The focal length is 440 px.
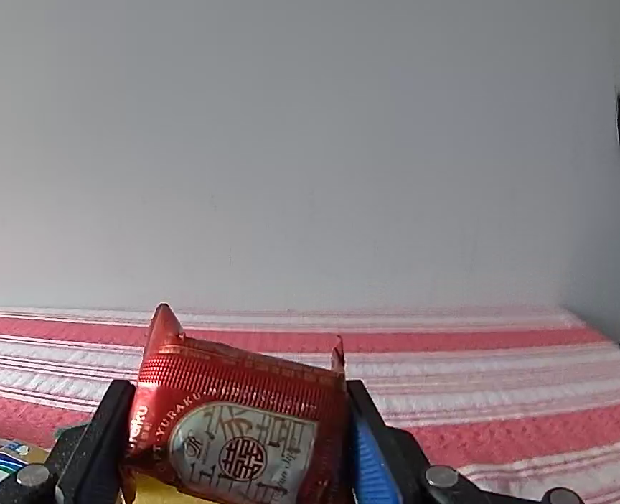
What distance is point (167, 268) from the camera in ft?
1.606

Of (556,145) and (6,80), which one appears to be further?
(556,145)

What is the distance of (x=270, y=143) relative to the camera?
0.468 m

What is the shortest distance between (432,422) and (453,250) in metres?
0.262

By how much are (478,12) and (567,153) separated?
211 millimetres

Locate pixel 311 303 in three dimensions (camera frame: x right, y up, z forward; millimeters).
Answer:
(2, -60, 517)

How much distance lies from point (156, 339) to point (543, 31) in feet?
1.932

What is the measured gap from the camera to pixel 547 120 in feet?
1.616

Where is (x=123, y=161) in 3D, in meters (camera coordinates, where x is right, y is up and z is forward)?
(-0.206, 0.104, 0.455)

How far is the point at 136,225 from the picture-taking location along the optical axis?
474 mm

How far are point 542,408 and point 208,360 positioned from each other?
12.82 inches

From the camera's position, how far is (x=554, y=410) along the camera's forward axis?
311mm

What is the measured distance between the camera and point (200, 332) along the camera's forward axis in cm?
44.6

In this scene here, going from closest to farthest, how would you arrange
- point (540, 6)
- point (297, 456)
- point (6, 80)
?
point (297, 456) → point (6, 80) → point (540, 6)

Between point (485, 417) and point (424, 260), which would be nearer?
point (485, 417)

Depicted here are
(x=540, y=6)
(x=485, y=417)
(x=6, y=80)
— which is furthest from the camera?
(x=540, y=6)

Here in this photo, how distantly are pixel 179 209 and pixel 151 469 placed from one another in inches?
16.45

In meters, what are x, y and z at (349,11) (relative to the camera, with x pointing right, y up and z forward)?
(0.053, 0.266, 0.440)

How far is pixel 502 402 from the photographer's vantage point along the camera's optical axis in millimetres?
329

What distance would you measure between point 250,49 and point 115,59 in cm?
15.3

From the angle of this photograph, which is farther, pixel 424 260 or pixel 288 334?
pixel 424 260

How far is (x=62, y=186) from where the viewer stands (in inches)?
17.82

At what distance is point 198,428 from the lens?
0.087m
